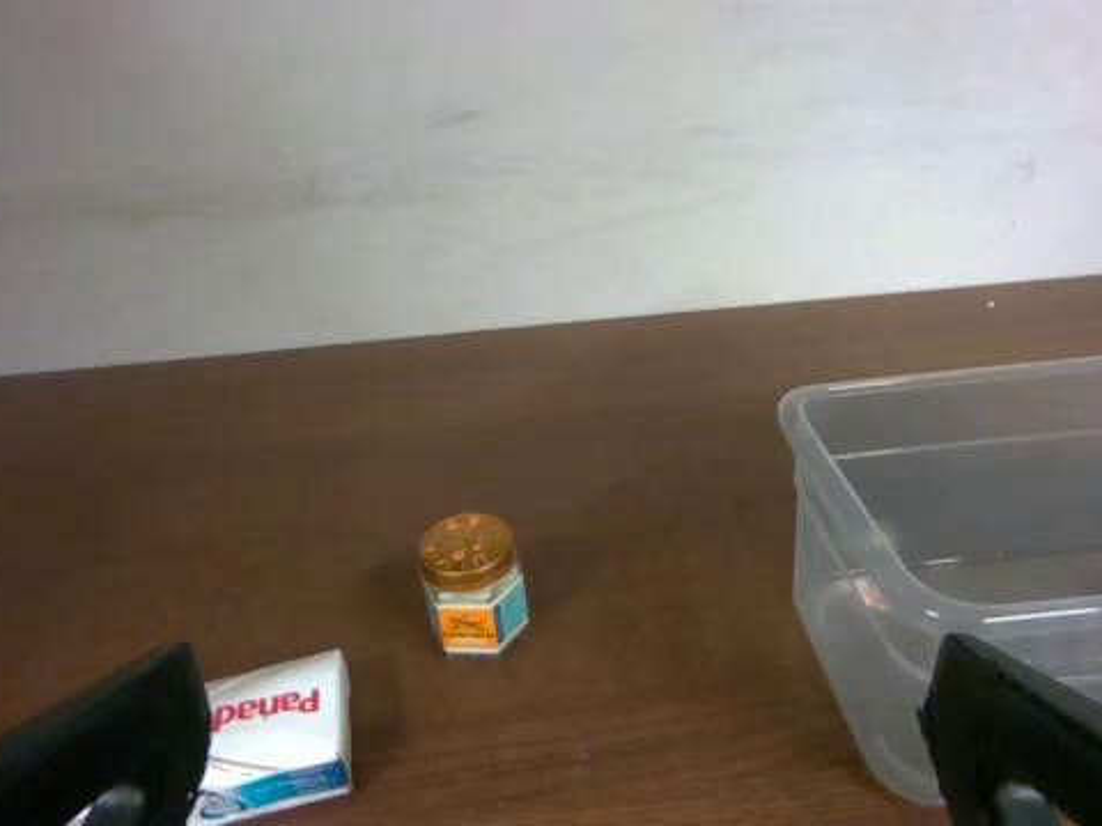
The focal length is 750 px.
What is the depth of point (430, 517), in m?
0.411
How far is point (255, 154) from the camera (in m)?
0.541
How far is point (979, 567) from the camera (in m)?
0.340
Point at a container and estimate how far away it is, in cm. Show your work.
Pixel: (467, 547)
Edges: (458, 514), (488, 654)
Apparent size = sqrt((488 - 458)^2 + (654 - 514)^2) = 143 px
Real size: about 6.0 cm
Depth = focal length * real size / apparent size = 750 * 6.0 / 143 = 31.5 cm
